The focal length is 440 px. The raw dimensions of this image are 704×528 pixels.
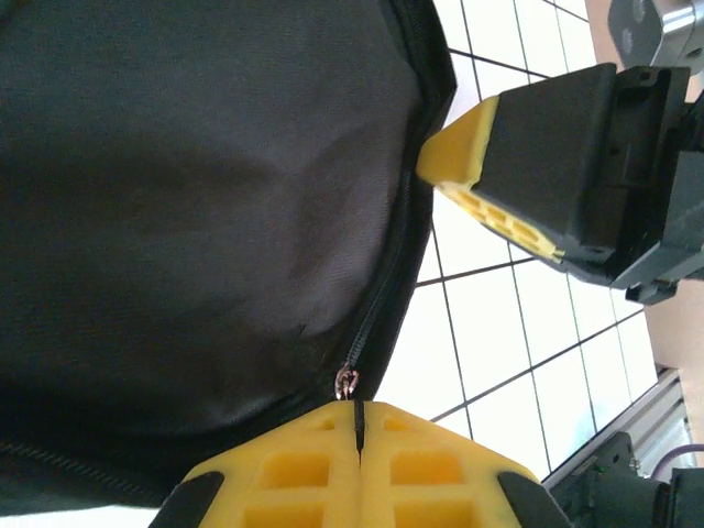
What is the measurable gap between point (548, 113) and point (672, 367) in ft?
2.200

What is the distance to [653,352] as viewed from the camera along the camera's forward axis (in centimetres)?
64.8

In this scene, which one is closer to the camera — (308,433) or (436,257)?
(308,433)

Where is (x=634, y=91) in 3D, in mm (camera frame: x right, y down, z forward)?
(87, -54, 132)

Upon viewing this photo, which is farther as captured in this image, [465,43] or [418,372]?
[465,43]

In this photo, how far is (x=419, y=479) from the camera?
0.243 feet

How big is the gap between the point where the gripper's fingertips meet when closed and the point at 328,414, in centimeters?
1.2

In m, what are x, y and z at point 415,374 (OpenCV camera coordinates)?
(0.047, 0.078, 0.314)

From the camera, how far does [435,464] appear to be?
0.237 feet

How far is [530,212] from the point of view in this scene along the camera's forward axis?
0.447ft

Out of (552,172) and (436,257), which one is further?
(436,257)

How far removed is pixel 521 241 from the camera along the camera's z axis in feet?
0.567

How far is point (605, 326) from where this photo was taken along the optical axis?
1.664 feet

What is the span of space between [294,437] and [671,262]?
10.8 centimetres

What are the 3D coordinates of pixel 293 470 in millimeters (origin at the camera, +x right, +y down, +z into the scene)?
(-10, 35, 73)

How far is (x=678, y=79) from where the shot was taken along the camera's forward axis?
0.428 ft

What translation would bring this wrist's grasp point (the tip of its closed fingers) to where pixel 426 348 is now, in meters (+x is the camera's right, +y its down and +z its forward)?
(0.055, 0.027, 0.230)

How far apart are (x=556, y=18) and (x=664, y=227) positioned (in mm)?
548

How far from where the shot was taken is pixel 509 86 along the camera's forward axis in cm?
44.5

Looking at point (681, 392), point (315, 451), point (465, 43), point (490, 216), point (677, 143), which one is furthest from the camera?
point (681, 392)

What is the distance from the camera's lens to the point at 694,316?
0.605 m

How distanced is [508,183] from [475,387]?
0.822ft

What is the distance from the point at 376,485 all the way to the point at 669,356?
0.744m

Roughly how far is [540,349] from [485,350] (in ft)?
0.286

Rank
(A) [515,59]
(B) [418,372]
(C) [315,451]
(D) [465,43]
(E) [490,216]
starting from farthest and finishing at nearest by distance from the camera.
(A) [515,59], (D) [465,43], (B) [418,372], (E) [490,216], (C) [315,451]

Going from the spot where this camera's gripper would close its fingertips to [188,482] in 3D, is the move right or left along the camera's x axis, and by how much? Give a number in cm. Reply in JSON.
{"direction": "left", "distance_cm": 2.4}

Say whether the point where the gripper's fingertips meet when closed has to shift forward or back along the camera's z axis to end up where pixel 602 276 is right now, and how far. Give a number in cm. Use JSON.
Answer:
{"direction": "forward", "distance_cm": 5.9}
